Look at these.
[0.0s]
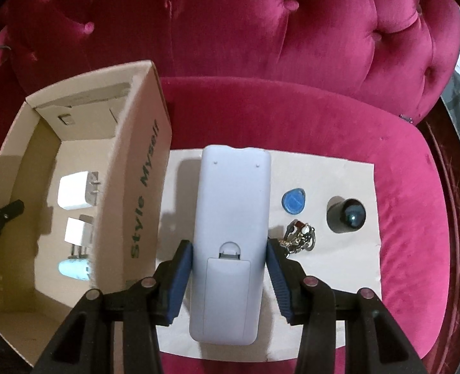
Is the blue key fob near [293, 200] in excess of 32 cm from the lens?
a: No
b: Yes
a
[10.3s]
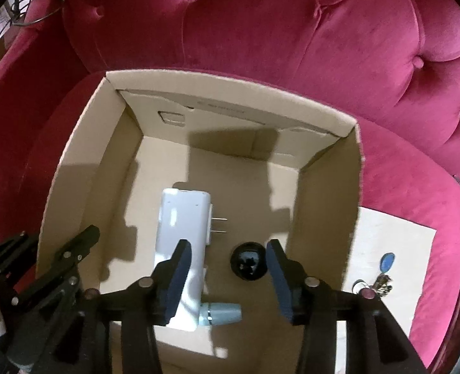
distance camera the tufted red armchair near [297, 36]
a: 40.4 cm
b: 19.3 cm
b
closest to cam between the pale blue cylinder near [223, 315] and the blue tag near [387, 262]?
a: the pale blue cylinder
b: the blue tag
a
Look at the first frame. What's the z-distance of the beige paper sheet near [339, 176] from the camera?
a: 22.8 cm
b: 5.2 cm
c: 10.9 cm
a
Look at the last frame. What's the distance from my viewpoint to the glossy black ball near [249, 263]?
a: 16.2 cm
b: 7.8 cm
a
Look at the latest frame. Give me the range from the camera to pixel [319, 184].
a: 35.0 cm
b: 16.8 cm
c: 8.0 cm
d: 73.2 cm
b
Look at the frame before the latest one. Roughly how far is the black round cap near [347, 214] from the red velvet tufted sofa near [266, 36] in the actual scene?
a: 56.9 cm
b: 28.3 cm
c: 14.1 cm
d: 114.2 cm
b
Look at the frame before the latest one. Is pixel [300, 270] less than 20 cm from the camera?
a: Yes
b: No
a
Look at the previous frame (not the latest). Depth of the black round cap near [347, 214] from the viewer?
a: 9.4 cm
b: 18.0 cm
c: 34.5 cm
b
